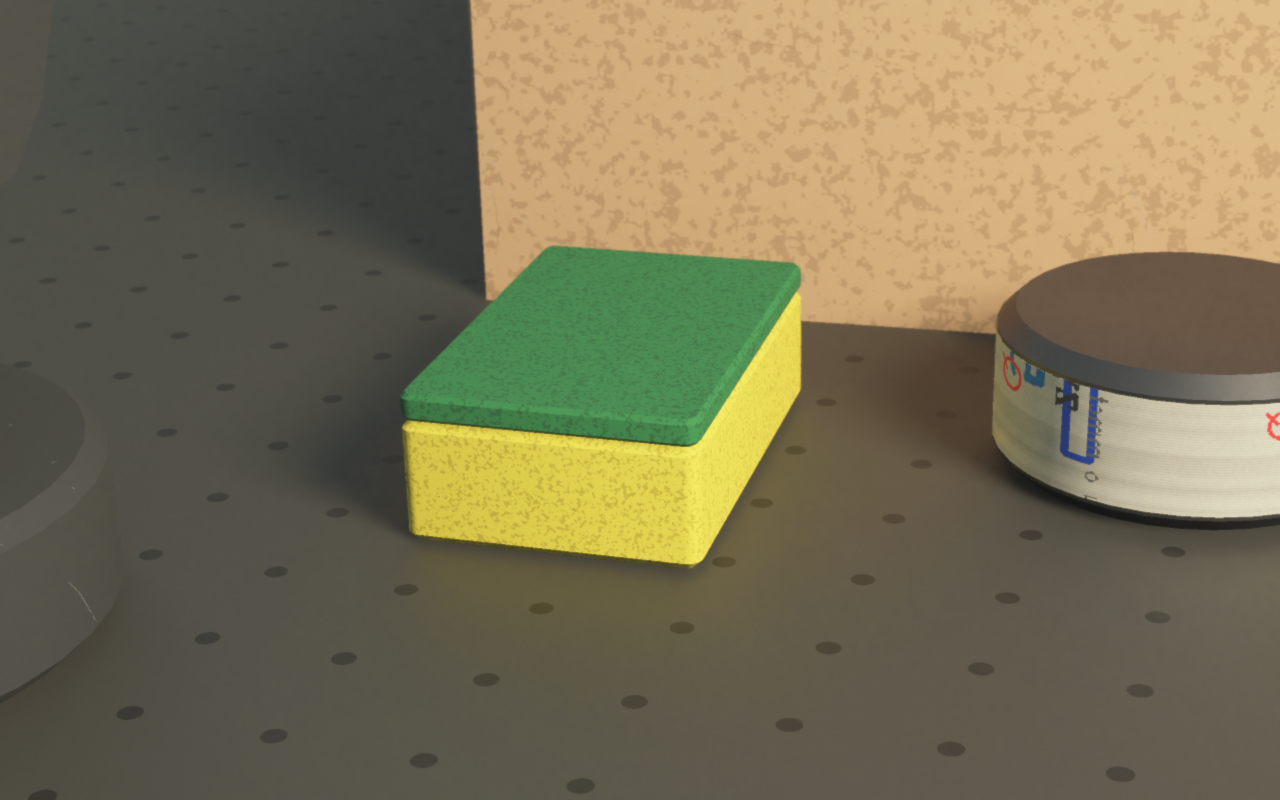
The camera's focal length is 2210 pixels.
(1) How far is the sponge @ (605, 405) from me, looking through this camera? Report lengths in cm. Number only.
Solution: 44
(2) What is the depth value of the surface at (1000, 717)? Report lengths in cm. Number only.
Solution: 39
(3) What's the depth of the surface at (772, 119) in this frame? Report lengths in cm. Number only.
Solution: 56
(4) Where along the depth axis is the surface at (543, 409), counting from the camera? Report lengths in cm. Number only.
Solution: 44
(5) How far away from the viewer does the surface at (581, 600) sit? Report lengths in cm. Number only.
Solution: 44
(6) What depth would a depth sensor at the camera report for the surface at (755, 21)? Report lengths in cm. Number only.
Solution: 55
(7) Guess how far the surface at (374, 406) is from the lens. Report lengths in cm. Number only.
Solution: 53
